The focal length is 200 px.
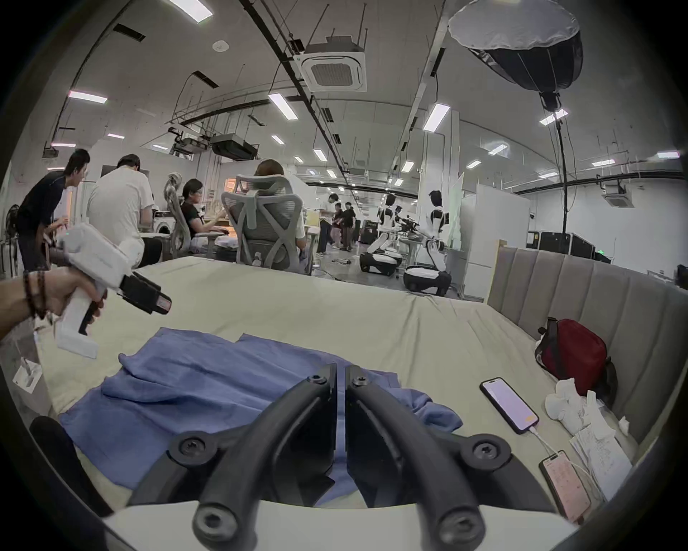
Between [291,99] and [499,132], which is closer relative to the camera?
[291,99]

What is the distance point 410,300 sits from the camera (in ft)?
2.999

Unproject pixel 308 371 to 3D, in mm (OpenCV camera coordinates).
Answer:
(-68, 185, 364)

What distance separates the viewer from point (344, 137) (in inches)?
258.23

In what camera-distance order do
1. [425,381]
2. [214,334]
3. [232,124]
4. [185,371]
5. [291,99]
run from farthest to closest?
1. [232,124]
2. [291,99]
3. [214,334]
4. [425,381]
5. [185,371]

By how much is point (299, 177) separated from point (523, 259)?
26.940ft

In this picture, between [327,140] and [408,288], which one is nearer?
[408,288]

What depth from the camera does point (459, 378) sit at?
0.381m

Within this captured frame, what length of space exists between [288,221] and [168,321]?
0.849 metres

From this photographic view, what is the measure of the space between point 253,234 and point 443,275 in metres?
2.502

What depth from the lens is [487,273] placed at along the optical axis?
8.605 ft

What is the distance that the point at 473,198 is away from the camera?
105.06 inches

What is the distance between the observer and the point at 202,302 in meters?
0.571

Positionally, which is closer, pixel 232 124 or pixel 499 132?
pixel 499 132

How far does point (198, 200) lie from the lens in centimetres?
156.0

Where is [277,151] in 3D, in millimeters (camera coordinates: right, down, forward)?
(-2496, -4702, 6534)

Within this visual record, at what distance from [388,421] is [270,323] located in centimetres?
53.2

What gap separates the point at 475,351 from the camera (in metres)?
0.498

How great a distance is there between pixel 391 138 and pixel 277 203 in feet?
23.345

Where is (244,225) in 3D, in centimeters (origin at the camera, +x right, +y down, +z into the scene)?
(-60.3, -30.4, 112.3)

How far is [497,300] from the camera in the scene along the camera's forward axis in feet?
2.880

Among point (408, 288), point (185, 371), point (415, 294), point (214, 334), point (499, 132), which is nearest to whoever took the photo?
point (185, 371)

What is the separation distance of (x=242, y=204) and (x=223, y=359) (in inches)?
36.85
